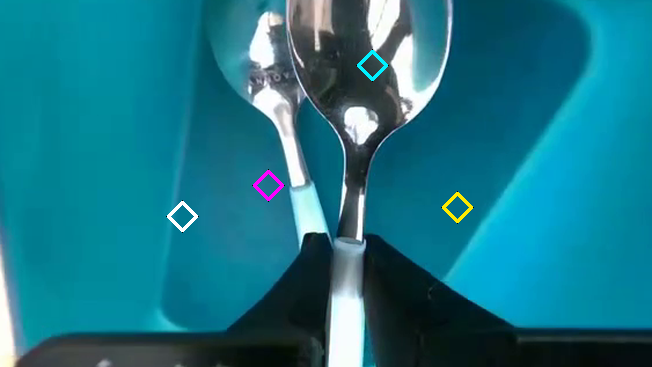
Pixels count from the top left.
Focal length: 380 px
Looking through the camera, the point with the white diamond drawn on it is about fourteen centimetres away.
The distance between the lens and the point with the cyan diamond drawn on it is nine centimetres.
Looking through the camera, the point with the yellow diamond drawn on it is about thirteen centimetres away.
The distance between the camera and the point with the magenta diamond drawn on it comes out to thirteen centimetres.
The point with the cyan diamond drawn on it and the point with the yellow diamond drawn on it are seven centimetres apart.
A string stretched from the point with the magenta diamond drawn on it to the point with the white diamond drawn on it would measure four centimetres.
